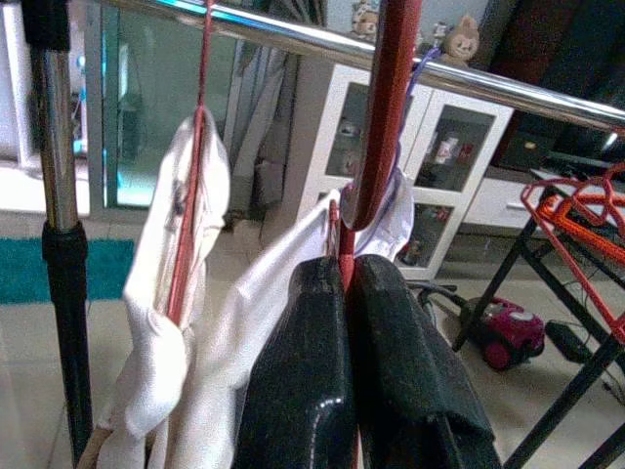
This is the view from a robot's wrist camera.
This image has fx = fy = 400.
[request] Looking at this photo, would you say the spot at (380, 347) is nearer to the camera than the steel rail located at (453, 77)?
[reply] yes
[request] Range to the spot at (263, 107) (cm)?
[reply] 131.2 cm
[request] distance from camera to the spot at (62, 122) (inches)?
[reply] 14.4 in
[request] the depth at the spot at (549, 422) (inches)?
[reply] 29.1 in
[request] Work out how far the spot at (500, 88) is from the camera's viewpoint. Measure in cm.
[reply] 31.6 cm
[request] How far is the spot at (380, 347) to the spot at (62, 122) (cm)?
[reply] 40.7 cm
